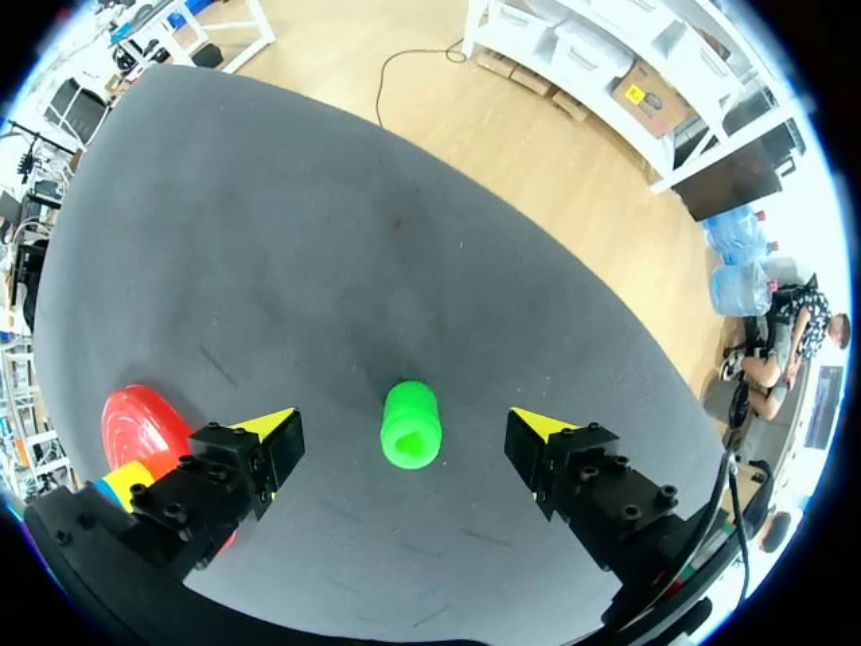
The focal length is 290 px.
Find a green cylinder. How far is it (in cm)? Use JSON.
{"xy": [410, 434], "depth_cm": 10.2}
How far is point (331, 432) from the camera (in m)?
0.152
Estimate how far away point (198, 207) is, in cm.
15.5
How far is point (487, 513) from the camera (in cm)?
15.0
